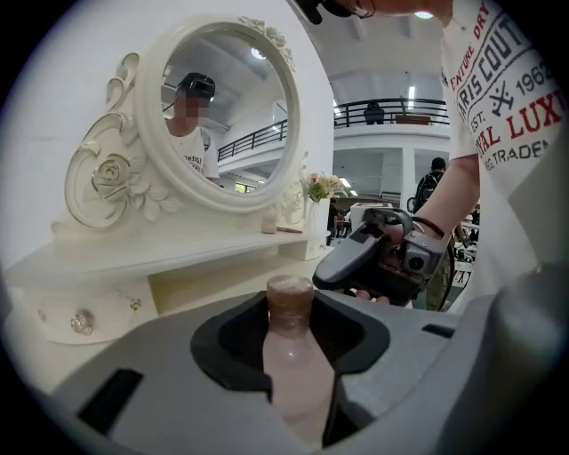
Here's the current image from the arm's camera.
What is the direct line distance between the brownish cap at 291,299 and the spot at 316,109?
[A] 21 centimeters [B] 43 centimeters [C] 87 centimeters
[C]
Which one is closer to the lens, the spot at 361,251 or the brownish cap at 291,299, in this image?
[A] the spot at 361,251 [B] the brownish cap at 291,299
[B]
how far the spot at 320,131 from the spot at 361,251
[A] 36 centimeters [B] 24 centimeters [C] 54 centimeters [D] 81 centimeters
[D]
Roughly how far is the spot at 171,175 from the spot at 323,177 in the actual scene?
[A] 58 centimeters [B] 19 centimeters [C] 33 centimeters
[A]
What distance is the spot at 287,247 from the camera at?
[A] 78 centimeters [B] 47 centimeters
[B]
